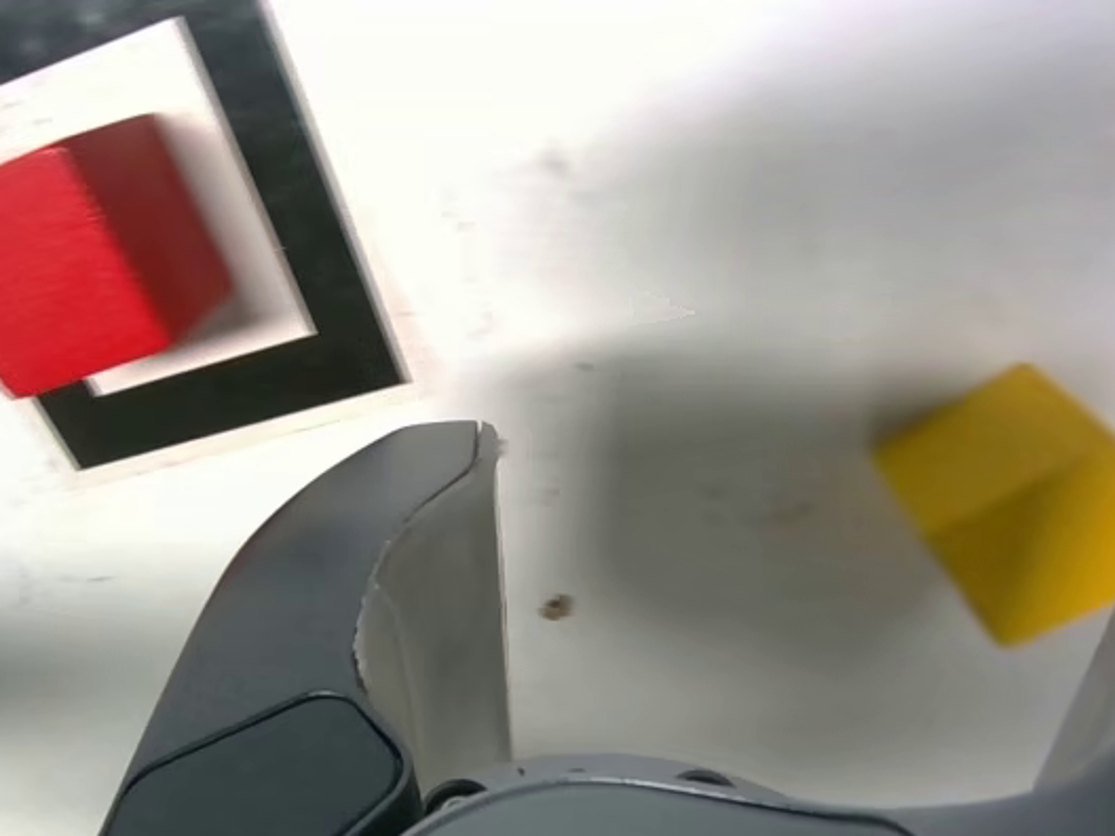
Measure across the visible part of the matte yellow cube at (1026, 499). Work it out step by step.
Physical size ≈ 5.4 cm
Edges: (965, 397), (1092, 609)
Apparent size = √((1092 − 965)² + (609 − 397)²) = 247 px
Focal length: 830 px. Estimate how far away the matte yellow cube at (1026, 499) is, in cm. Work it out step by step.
Distance from the camera = focal length × physical size ÷ apparent size = 830 × 5.4 ÷ 247 = 18.1 cm
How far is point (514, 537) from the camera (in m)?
0.227
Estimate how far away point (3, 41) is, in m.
0.169
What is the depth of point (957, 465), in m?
0.182
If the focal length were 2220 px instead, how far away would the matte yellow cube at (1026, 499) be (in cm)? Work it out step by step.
Distance from the camera = focal length × physical size ÷ apparent size = 2220 × 5.4 ÷ 247 = 48.5 cm
